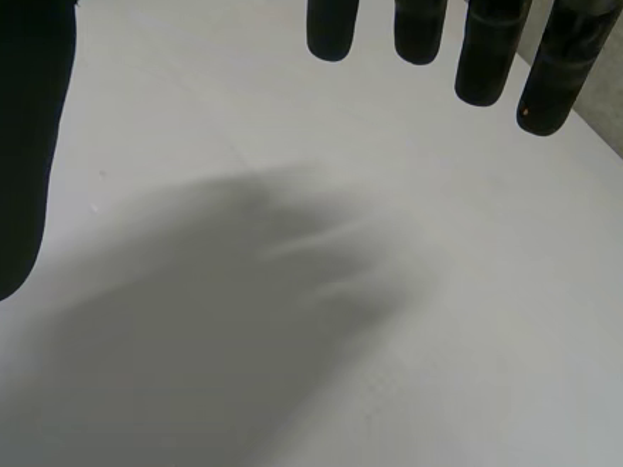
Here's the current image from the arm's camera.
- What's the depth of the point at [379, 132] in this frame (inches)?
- 17.8 in
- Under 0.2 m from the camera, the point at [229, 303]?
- No
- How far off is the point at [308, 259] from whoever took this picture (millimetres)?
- 359 mm
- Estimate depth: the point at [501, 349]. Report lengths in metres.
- 0.382 m
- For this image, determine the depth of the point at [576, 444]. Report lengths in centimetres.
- 36.3 cm
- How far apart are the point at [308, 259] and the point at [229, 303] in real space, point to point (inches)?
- 2.5 in
